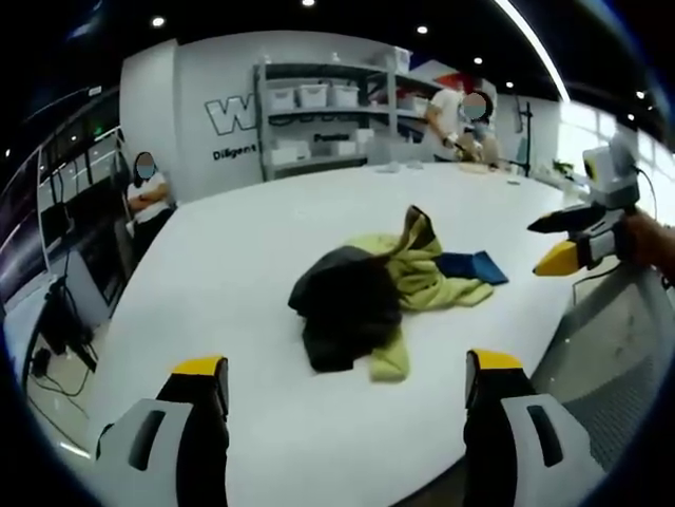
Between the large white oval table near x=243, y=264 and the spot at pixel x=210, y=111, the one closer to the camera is the large white oval table near x=243, y=264.
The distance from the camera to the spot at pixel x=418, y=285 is 1 ft.
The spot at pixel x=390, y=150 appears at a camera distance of 5 ft.
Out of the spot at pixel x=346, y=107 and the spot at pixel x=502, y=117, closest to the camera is the spot at pixel x=346, y=107.
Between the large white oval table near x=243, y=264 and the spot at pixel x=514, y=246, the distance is 2 ft.
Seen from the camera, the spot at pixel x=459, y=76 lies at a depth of 10 ft.
